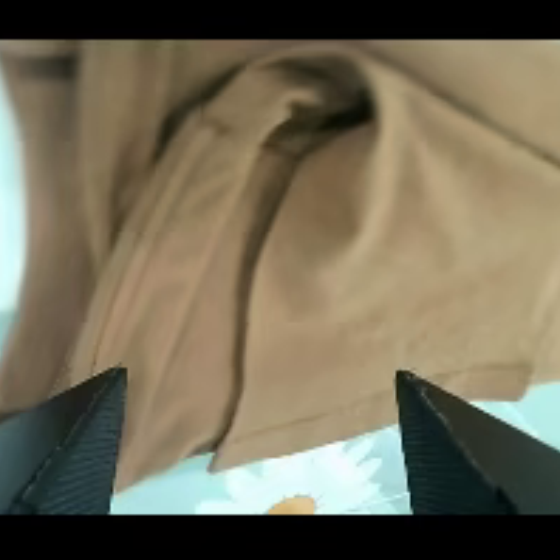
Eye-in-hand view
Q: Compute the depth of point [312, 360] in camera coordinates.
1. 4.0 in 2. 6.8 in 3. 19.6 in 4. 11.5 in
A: 4. 11.5 in
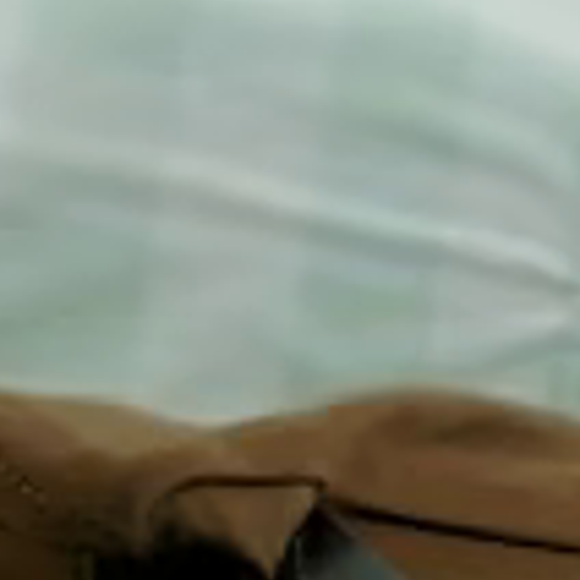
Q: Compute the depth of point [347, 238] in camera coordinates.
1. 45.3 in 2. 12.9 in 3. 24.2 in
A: 2. 12.9 in
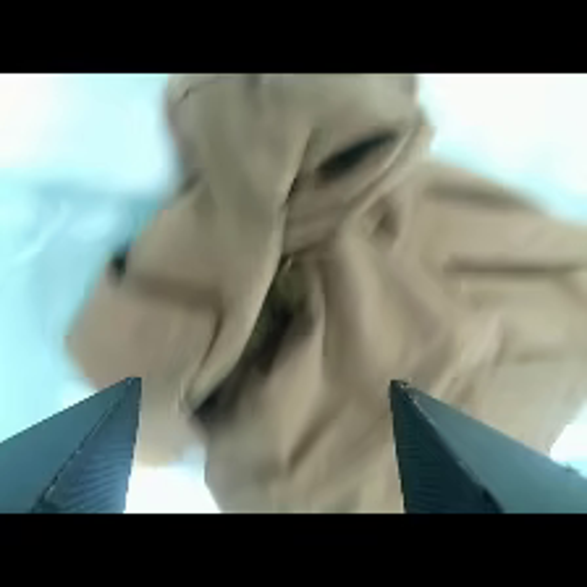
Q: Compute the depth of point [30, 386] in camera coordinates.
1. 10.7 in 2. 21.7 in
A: 1. 10.7 in
